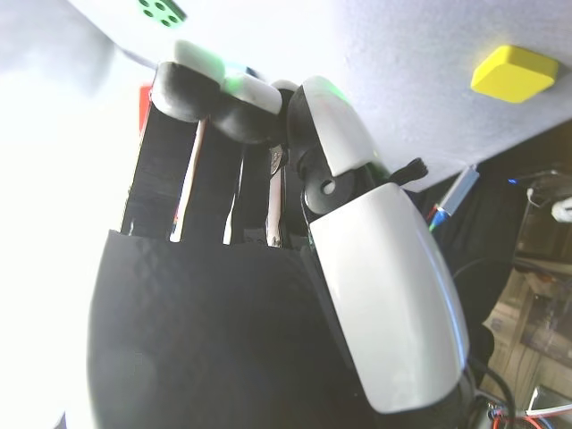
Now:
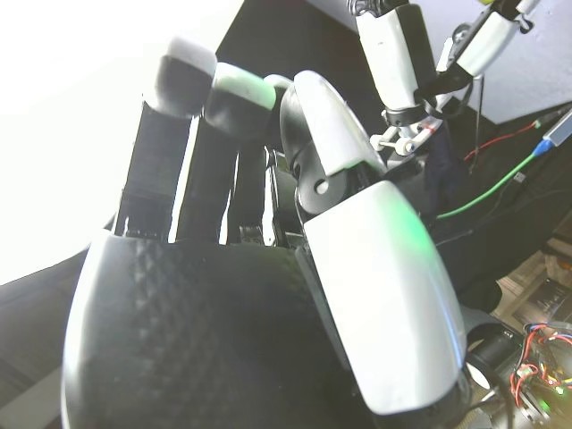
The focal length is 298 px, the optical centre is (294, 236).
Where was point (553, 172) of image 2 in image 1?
[487, 211]
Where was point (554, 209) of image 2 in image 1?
[503, 242]
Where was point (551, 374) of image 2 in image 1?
out of view
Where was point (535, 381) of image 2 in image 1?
out of view
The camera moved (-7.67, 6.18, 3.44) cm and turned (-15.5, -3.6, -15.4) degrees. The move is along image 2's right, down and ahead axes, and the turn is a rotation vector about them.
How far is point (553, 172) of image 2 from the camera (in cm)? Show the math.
Match in image 1: (487, 211)
Lens distortion: too large to triangulate
Depth ~ 127.7 cm
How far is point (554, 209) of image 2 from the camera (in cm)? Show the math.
Match in image 1: (503, 242)
Lens distortion: too large to triangulate
Depth ~ 131.9 cm
